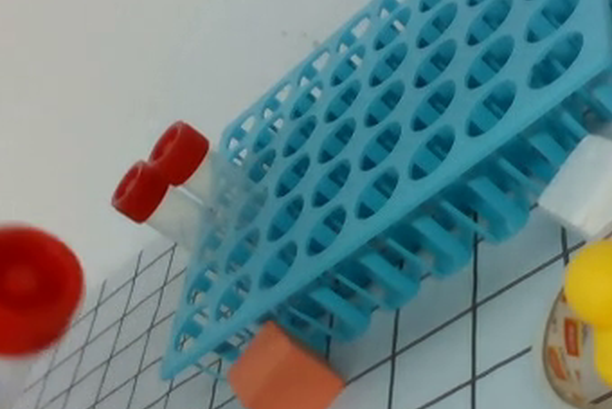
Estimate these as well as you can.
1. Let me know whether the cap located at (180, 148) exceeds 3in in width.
No.
